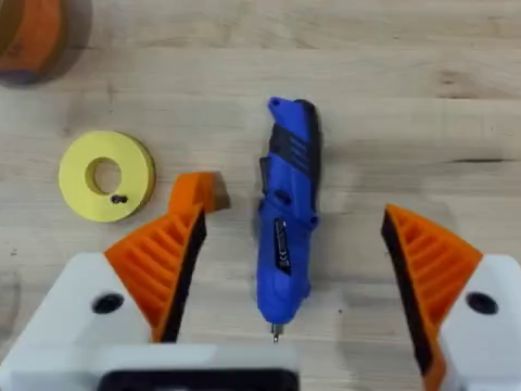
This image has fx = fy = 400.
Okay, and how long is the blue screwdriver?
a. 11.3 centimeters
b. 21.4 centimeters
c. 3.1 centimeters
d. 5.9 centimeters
b
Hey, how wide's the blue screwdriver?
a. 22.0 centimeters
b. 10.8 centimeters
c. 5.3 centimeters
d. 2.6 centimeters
c
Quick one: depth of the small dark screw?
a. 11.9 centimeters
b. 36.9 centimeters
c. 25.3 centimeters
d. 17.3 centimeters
b
